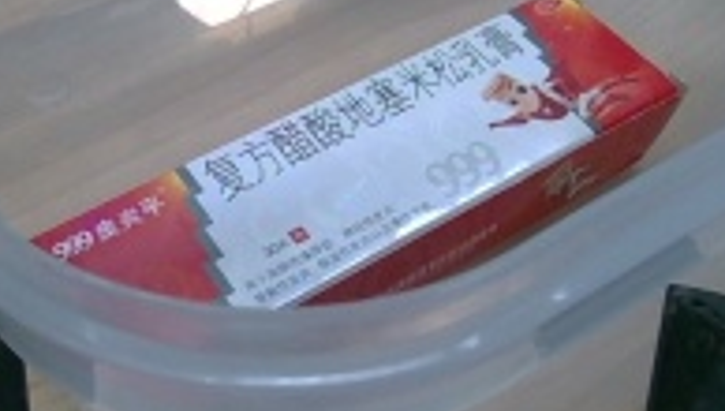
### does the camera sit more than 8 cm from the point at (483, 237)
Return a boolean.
True

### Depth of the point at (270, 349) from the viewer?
5.6 cm

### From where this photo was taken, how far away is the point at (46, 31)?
23.0 cm

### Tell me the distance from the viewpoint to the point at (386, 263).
16.2 cm

